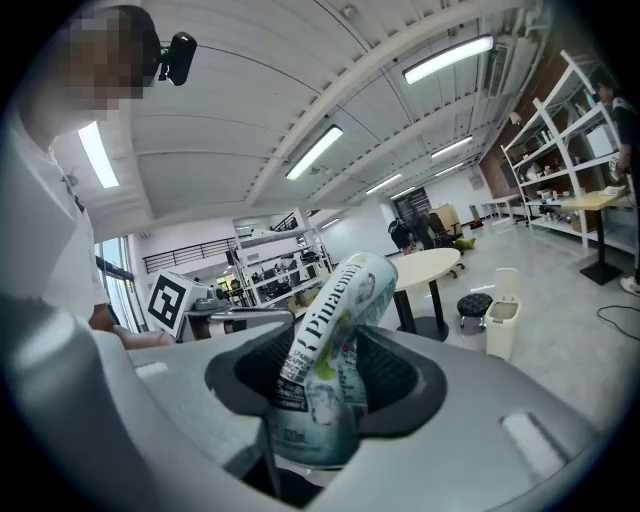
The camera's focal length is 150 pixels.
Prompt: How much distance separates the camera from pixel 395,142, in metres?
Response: Around 2.32 m.

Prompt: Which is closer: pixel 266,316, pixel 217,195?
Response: Pixel 266,316 sits closer.

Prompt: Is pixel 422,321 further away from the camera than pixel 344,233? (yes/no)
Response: no

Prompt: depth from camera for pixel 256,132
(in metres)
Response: Approximately 1.45 m.

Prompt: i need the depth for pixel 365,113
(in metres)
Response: 1.64 m.

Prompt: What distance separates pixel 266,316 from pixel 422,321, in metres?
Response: About 1.69 m apart.

